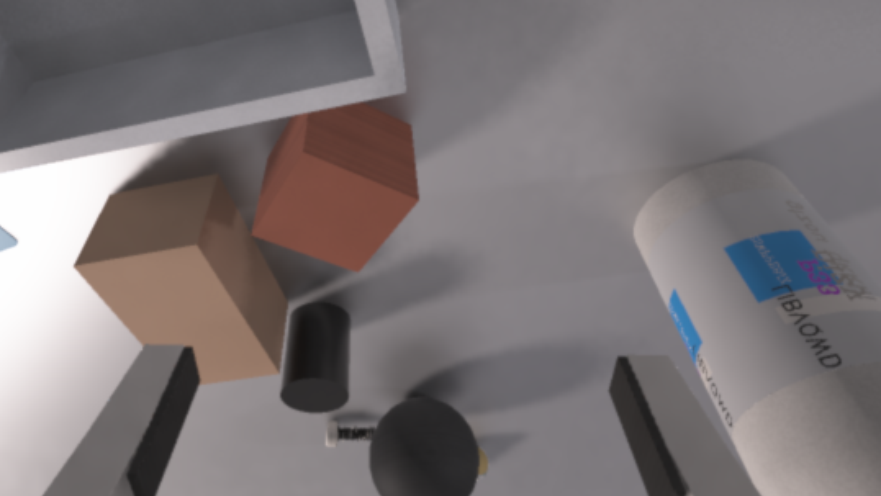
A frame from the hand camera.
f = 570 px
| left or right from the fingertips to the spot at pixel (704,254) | right |
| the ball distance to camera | 25 centimeters |
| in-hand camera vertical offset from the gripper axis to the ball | down by 14 centimeters |
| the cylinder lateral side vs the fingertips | left |
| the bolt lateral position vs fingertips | left by 3 centimeters |
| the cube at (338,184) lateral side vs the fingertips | left |
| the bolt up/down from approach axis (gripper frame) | down by 17 centimeters |
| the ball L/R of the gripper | right |
